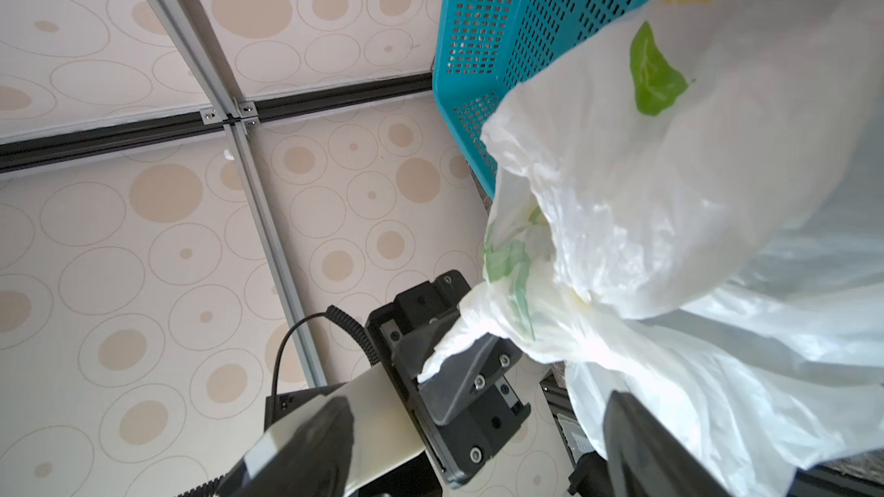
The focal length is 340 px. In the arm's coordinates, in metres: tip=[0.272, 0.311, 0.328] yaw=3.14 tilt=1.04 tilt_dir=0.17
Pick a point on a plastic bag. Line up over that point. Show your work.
Plastic bag: pixel (674, 148)
Spot straight below the gripper: (619, 326)
Offset right in the picture ≈ -0.005 m, after correcting for the viewing angle (in raw pixels, the point is right of the landing spot)
Offset up in the picture ≈ 0.058 m
Picture right, in the arm's axes = (cos(yaw), sin(yaw)) = (cos(3.14), sin(3.14)) = (-1.000, 0.002)
Picture up, in the arm's axes = (-sin(yaw), cos(yaw)) = (-0.002, -1.000)
Move = offset right × picture right + offset up × picture up = -0.005 × (-1.000, 0.002) + 0.058 × (-0.002, -1.000) = (0.005, -0.058) m
Target = tip + move = (0.272, 0.311) + (0.005, -0.058) = (0.277, 0.253) m
Length of the move = √(0.005² + (-0.058)²) = 0.058 m
Lined up before moving (within 0.02 m)? 0.058 ≥ 0.02, so no
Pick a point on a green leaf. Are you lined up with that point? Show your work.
Green leaf: pixel (644, 57)
Spot straight below the gripper: (619, 326)
Offset right in the picture ≈ -0.040 m, after correcting for the viewing angle (in raw pixels, the point is right of the landing spot)
Offset up in the picture ≈ 0.071 m
Picture right, in the arm's axes = (cos(yaw), sin(yaw)) = (cos(3.14), sin(3.14)) = (-1.000, 0.002)
Picture up, in the arm's axes = (-sin(yaw), cos(yaw)) = (-0.002, -1.000)
Move = offset right × picture right + offset up × picture up = -0.040 × (-1.000, 0.002) + 0.071 × (-0.002, -1.000) = (0.040, -0.071) m
Target = tip + move = (0.272, 0.311) + (0.040, -0.071) = (0.312, 0.240) m
Length of the move = √(0.040² + (-0.071)²) = 0.081 m
Lined up (within 0.02 m)? 0.081 ≥ 0.02, so no
